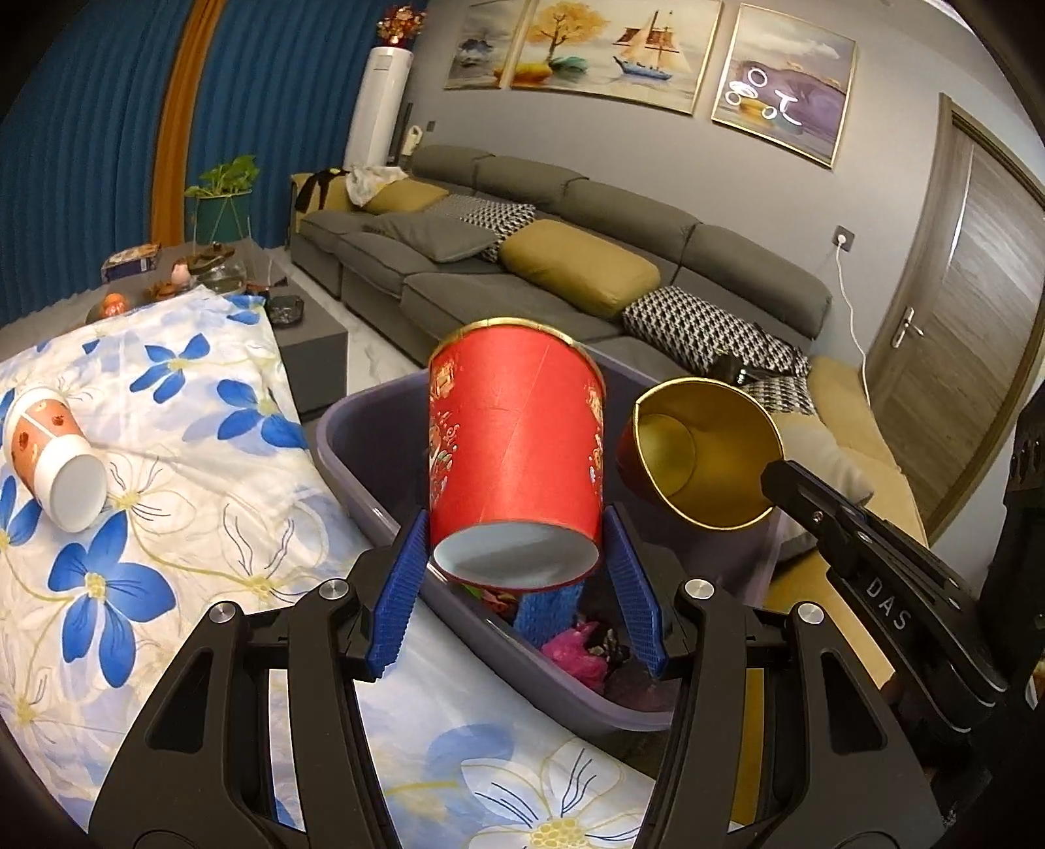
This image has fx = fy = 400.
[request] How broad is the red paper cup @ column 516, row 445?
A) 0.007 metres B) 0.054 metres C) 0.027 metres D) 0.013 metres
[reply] B)
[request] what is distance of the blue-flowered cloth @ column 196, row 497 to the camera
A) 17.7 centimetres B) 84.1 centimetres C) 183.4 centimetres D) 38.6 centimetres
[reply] A)
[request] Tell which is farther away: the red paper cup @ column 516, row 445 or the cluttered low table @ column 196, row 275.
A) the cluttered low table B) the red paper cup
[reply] A)
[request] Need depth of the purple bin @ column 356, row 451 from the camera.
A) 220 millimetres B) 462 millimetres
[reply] A)
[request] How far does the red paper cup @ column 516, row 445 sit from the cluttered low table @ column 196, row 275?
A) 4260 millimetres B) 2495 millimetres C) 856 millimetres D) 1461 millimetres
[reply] C)
